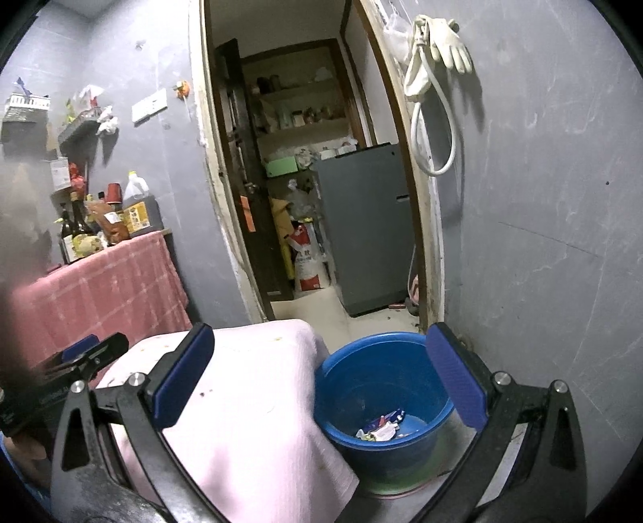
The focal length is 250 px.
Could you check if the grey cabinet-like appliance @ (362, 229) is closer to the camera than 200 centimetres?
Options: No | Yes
Yes
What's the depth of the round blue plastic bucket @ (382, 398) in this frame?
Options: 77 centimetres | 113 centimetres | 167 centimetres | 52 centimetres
52 centimetres
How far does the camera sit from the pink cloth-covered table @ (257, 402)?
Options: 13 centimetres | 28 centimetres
28 centimetres
